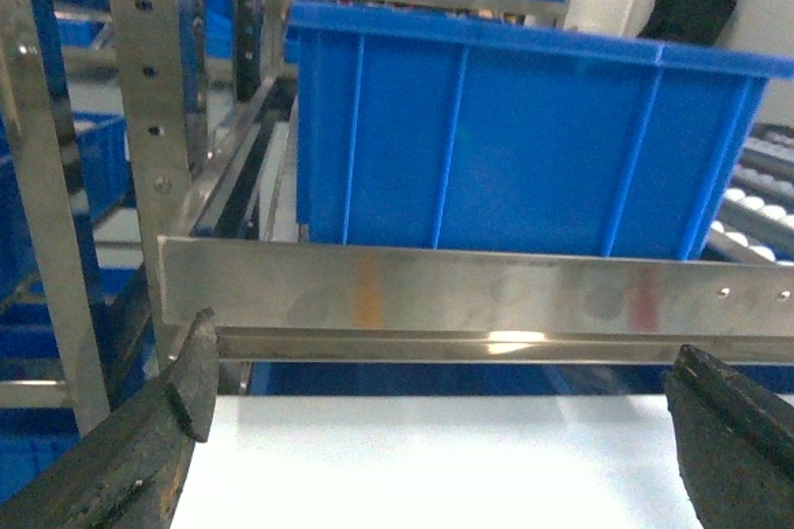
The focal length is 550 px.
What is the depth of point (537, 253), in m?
0.418
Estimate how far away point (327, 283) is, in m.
0.403
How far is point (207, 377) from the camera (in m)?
0.099
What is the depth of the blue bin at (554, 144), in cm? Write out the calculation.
Real span ≈ 32.4 cm
Endpoints: (299, 119), (733, 163)
Span in the image = √((733 - 299)² + (163 - 119)²) = 436 px
Depth = focal length · real span / span in the image = 550 · 32.4 / 436 = 40.9 cm
